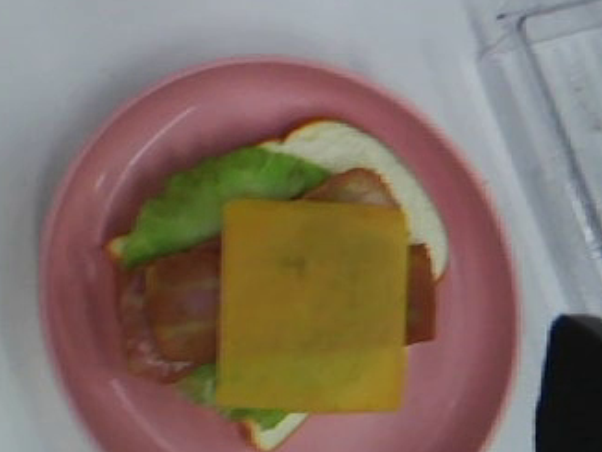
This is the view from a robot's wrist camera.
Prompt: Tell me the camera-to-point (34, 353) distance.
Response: approximately 15.2 inches

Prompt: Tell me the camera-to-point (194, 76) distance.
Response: approximately 15.4 inches

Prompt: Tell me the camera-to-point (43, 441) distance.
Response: approximately 15.1 inches

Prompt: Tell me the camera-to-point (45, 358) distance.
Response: approximately 15.3 inches

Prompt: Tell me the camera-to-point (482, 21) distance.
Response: approximately 18.5 inches

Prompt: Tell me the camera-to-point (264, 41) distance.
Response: approximately 17.1 inches

